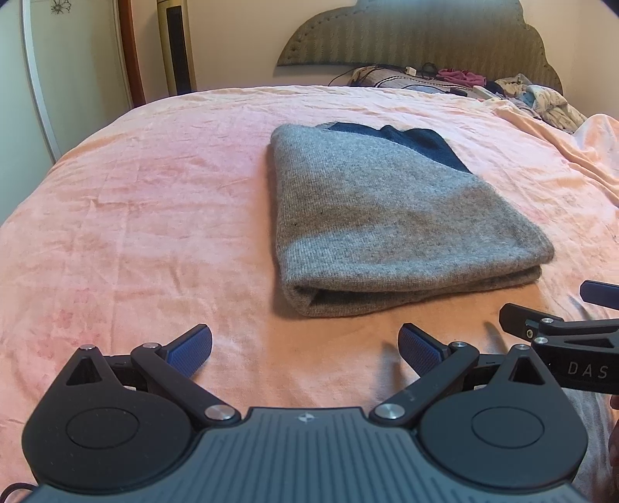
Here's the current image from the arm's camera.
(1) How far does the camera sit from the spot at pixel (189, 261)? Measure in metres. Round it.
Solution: I'd estimate 0.20 m.
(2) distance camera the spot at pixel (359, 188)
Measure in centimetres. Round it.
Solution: 20 cm from the camera.
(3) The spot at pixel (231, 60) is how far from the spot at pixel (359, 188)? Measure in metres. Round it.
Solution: 1.35 m or so.
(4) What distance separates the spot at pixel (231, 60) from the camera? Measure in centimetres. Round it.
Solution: 112 cm from the camera.
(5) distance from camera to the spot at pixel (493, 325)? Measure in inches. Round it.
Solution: The camera is 6 in from the spot at pixel (493, 325).
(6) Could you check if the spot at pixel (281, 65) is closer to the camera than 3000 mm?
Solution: Yes
